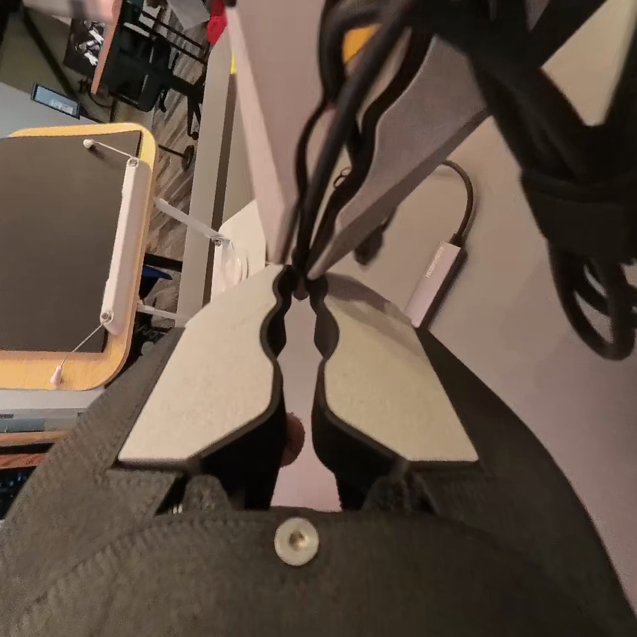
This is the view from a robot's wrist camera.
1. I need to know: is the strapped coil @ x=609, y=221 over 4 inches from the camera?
Nope.
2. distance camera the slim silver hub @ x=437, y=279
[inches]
~10.6 inches.
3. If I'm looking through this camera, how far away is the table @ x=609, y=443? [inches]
~7.6 inches.
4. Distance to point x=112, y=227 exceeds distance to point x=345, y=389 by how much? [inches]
~12.6 inches.
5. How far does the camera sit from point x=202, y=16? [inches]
~115.1 inches.
